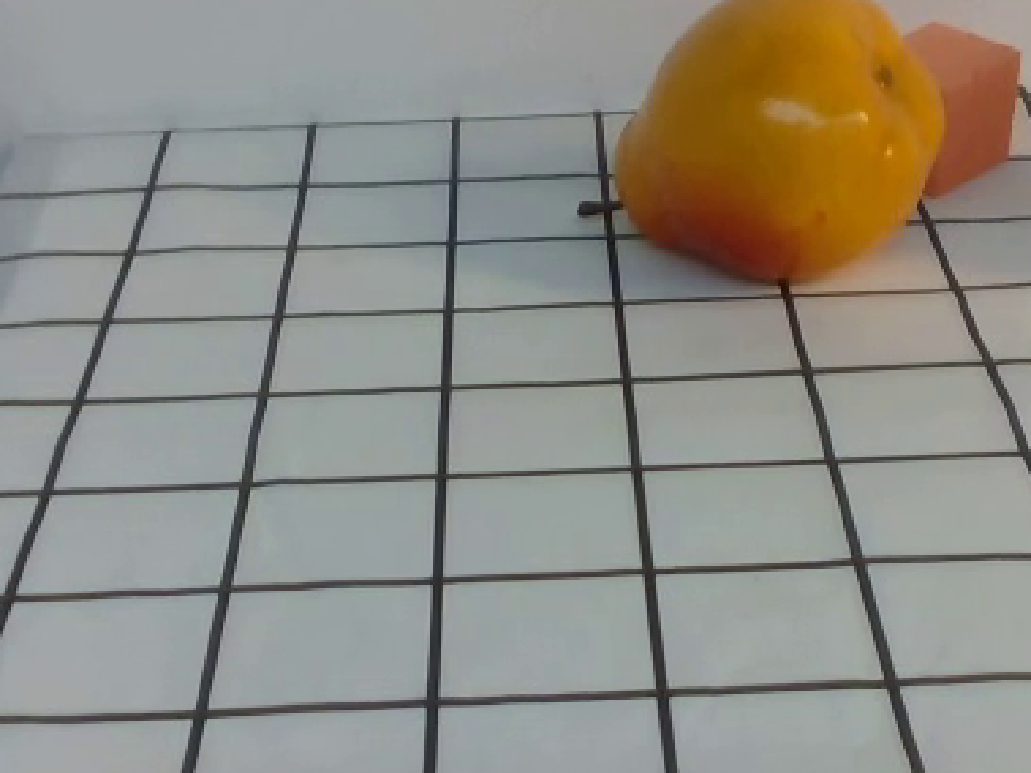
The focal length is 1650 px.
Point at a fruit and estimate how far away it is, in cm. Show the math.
Position in the image: (779, 148)
Opposite edges: (662, 63), (916, 206)
Span in pixels = sqrt((916 - 662)^2 + (206 - 63)^2) = 291 px
Real span: about 8.2 cm
Distance from the camera = focal length * real span / span in pixels = 1650 * 8.2 / 291 = 46.5 cm
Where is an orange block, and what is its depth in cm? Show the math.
Position in the image: (977, 69)
Opposite edges: (960, 29), (979, 175)
Span in pixels = sqrt((979 - 960)^2 + (175 - 29)^2) = 147 px
Real span: about 4.6 cm
Distance from the camera = focal length * real span / span in pixels = 1650 * 4.6 / 147 = 51.6 cm
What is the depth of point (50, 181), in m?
0.546
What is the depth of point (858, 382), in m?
0.448
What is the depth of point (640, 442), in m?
0.428
